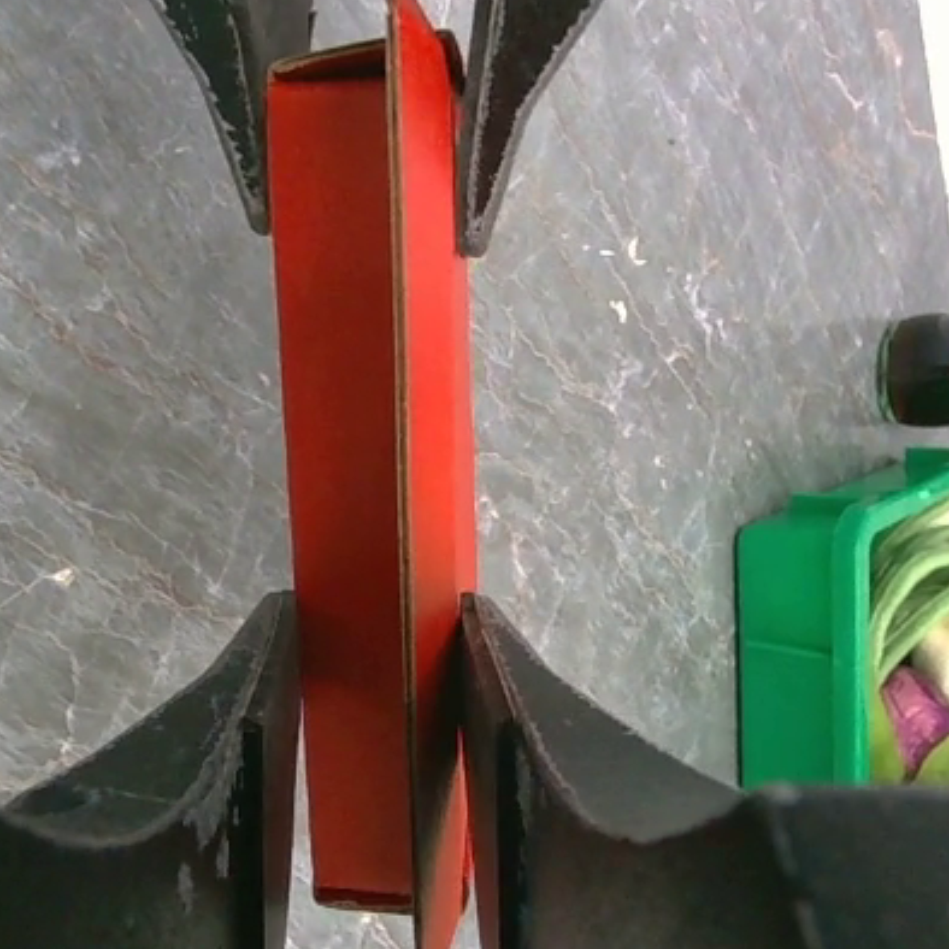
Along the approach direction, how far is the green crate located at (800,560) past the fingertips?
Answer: 0.154 metres.
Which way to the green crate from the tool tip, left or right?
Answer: Right.
